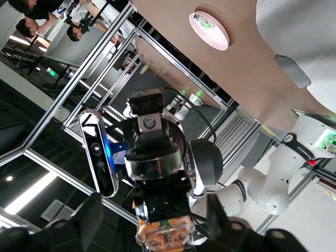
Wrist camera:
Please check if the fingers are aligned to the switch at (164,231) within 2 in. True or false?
false

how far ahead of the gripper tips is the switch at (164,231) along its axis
Estimated 0.066 m.

